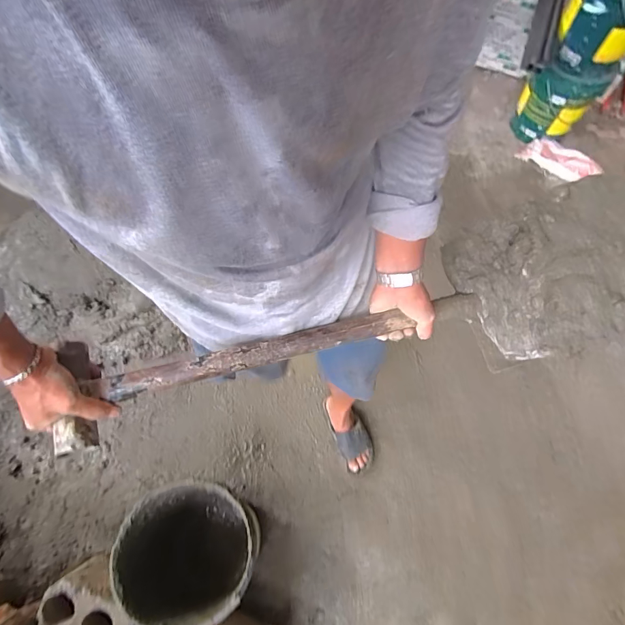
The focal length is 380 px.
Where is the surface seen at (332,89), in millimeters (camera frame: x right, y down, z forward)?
(12, -126, 225)

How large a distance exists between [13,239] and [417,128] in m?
1.753

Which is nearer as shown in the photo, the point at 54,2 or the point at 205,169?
the point at 54,2

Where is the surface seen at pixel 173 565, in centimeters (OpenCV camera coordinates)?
(-37.1, 68.0, 99.4)

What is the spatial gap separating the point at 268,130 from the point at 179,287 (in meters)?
0.253

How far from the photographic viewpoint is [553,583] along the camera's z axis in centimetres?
106.1

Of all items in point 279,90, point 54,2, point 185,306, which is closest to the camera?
point 54,2

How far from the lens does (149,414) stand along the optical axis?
1.271 metres

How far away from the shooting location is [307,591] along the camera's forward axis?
107.4 cm

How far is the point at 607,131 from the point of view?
1.828 meters

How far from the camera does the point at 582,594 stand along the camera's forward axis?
105.4 centimetres

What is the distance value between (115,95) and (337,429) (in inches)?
43.65

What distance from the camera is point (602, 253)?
0.512m

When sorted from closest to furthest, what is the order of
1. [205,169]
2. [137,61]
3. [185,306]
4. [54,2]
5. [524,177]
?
[54,2], [137,61], [205,169], [185,306], [524,177]

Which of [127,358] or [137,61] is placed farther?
[127,358]

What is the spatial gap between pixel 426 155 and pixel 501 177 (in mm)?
1512

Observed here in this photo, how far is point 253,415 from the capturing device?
1279 millimetres

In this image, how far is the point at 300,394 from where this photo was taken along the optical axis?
1.311 m

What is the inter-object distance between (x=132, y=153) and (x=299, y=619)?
1304 millimetres

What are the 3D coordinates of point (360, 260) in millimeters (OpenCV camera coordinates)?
(68, -71, 528)

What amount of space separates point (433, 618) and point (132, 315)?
4.508 feet

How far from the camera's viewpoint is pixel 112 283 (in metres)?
1.506

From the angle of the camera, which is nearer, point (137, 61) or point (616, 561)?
point (137, 61)
